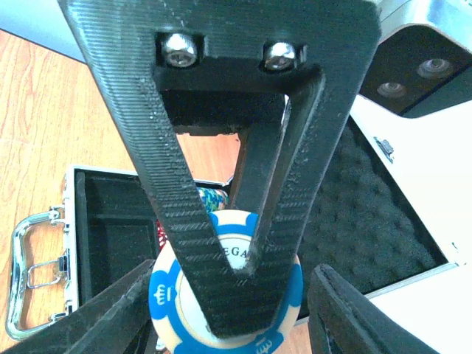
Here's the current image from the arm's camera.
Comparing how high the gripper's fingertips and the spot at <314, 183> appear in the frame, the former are lower.
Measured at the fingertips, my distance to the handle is 232 mm.
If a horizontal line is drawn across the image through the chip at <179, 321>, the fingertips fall above it.
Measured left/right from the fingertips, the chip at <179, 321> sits 15 mm to the left.
